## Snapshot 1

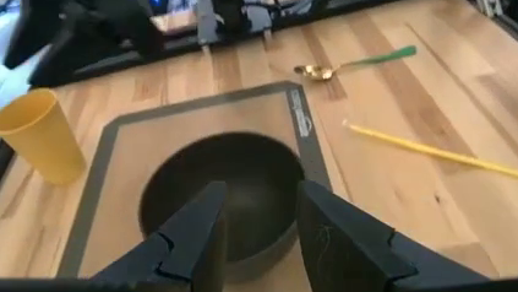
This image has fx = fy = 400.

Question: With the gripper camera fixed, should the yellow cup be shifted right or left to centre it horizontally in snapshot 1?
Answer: right

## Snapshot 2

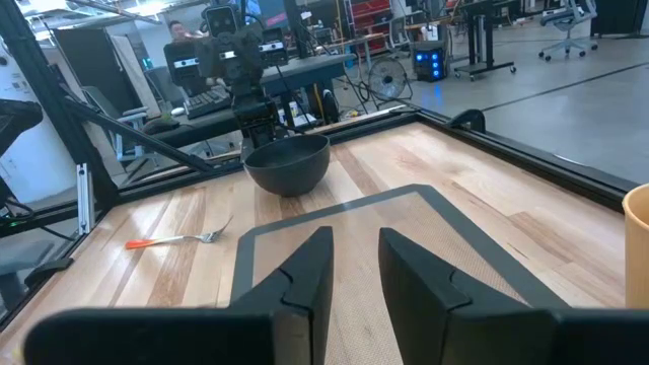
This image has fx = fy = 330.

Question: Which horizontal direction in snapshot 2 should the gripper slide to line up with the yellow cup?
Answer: right

